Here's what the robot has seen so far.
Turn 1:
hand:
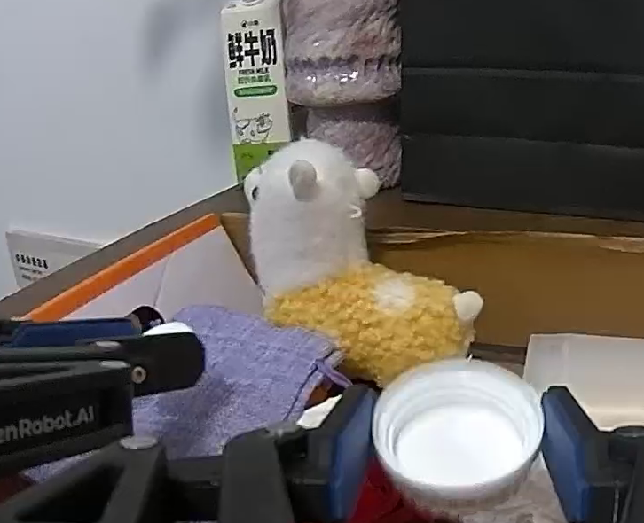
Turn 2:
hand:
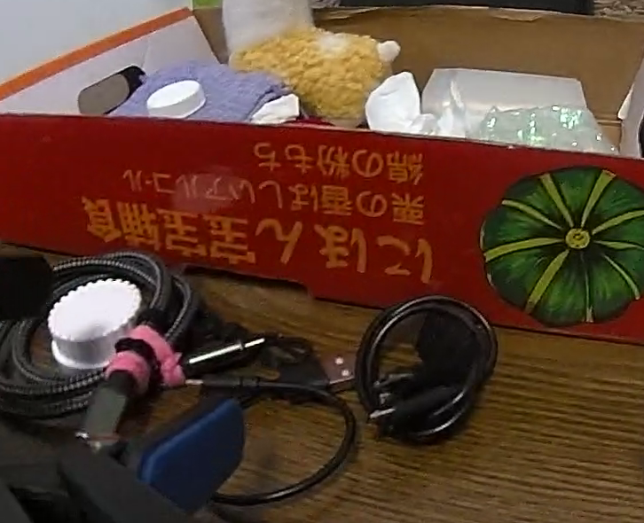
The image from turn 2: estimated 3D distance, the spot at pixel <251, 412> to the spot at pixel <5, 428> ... 91mm
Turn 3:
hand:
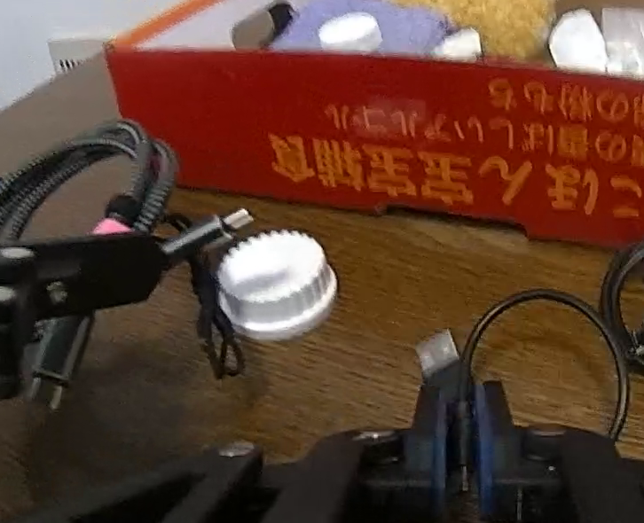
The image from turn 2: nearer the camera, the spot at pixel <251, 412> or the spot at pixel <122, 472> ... The spot at pixel <122, 472>
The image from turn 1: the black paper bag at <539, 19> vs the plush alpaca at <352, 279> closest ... The plush alpaca
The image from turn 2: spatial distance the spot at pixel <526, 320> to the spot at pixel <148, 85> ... 270mm
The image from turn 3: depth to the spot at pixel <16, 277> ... 130mm
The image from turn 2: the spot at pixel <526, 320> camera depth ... 221mm
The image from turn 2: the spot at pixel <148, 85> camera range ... 381mm
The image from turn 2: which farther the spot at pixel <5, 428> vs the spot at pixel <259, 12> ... The spot at pixel <259, 12>
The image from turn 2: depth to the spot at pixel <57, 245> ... 301mm
